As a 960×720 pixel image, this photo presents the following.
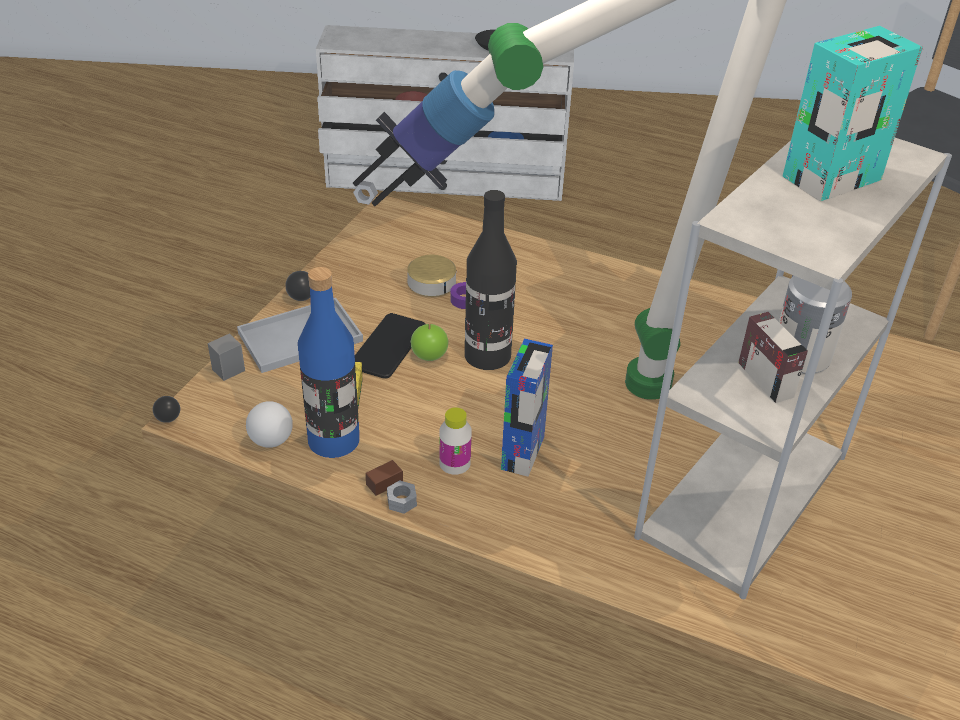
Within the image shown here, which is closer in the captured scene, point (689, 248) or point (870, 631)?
point (689, 248)

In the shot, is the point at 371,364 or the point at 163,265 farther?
the point at 163,265

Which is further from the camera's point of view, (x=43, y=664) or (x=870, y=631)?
(x=43, y=664)

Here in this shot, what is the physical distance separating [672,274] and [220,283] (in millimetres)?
1768

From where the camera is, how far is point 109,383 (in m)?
2.666

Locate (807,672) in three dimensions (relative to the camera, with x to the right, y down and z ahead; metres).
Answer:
(0.398, 0.380, 1.305)

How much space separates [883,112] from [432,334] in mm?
782

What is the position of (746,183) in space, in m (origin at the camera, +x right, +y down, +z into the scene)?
(0.297, -0.197, 1.196)

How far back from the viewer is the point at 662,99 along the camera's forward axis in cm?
391.5

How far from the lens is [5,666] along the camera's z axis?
2.050m

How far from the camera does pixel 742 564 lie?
141.0 cm

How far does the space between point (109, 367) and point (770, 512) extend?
1.930m

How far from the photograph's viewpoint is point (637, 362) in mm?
1685

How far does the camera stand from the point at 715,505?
4.881 feet

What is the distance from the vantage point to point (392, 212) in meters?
2.056

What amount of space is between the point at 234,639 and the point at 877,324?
4.468 ft

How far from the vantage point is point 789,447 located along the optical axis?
3.957 feet
